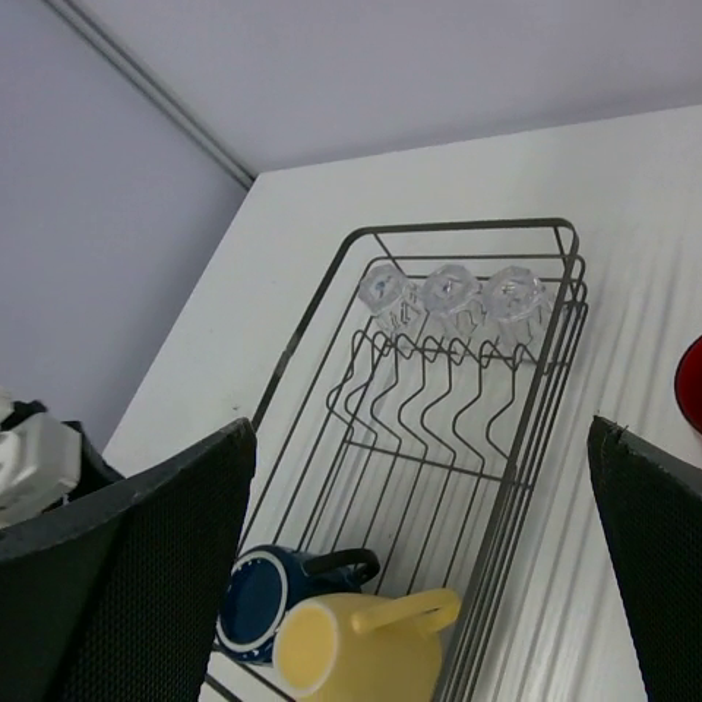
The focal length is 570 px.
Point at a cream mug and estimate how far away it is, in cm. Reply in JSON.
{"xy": [347, 647], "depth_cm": 35.1}
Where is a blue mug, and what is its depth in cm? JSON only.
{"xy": [272, 578], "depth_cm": 42.2}
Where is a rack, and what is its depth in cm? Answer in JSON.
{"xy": [402, 445], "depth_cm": 55.6}
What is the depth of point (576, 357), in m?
0.505
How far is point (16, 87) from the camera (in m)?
0.755
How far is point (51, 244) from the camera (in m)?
0.806
